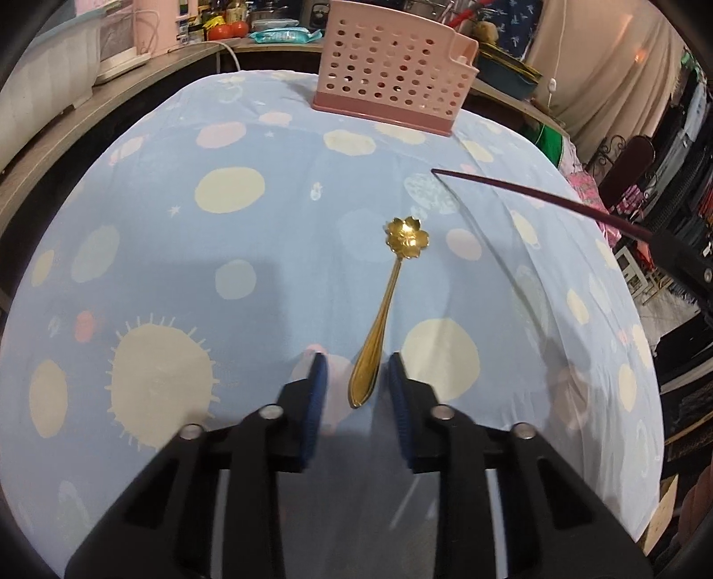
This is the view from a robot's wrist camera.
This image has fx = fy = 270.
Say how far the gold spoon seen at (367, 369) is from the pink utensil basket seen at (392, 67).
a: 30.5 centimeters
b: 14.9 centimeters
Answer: a: 30.5 centimeters
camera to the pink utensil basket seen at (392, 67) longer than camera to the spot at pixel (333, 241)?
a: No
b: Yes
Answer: b: Yes
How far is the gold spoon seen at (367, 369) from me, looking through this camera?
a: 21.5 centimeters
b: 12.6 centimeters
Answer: b: 12.6 centimeters
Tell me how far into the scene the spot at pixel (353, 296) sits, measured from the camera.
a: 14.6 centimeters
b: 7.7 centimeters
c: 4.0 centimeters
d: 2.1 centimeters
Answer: a: 14.6 centimeters
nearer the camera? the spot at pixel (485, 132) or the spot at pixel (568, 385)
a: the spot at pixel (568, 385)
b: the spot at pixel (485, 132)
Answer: a: the spot at pixel (568, 385)
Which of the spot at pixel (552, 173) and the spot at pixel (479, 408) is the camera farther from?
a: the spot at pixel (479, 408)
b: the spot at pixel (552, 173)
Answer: b: the spot at pixel (552, 173)
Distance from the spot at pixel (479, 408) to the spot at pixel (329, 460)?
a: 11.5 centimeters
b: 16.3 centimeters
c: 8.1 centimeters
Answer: c: 8.1 centimeters
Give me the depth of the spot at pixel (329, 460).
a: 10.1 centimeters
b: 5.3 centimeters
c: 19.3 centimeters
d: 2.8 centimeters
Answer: a: 10.1 centimeters
